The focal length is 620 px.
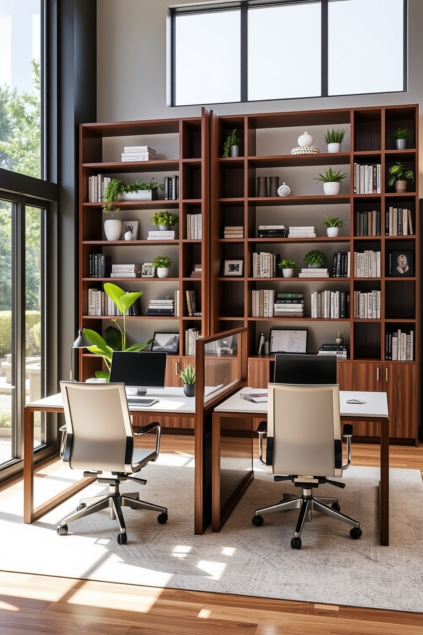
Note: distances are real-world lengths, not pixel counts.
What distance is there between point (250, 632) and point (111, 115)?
536 cm

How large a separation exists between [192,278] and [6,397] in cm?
205

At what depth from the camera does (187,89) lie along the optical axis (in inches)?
252

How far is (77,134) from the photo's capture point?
19.7ft

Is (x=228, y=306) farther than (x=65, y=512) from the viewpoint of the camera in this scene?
Yes

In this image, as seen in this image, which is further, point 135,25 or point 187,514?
point 135,25

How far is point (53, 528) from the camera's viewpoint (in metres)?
3.70

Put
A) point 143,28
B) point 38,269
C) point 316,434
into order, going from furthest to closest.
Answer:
point 143,28 > point 38,269 > point 316,434

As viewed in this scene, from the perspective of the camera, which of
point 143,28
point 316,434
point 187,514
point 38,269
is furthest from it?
point 143,28

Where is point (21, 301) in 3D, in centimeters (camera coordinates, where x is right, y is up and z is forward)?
(-152, 13, 500)

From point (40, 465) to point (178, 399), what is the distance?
5.69 feet

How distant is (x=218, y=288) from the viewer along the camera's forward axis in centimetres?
610

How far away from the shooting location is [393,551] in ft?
11.0

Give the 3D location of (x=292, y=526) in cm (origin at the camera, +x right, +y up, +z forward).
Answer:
(48, -125, 374)

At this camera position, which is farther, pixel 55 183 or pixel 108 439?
pixel 55 183

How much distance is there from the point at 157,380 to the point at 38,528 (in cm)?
119

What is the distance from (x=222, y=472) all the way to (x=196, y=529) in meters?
0.40

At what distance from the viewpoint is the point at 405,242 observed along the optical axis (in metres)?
5.88

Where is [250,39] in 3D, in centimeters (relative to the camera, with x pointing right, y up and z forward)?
(39, 278, 624)

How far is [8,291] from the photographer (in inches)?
191

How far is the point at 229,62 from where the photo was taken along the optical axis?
6.30 meters

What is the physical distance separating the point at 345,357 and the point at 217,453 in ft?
8.27

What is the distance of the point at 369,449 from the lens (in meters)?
5.59
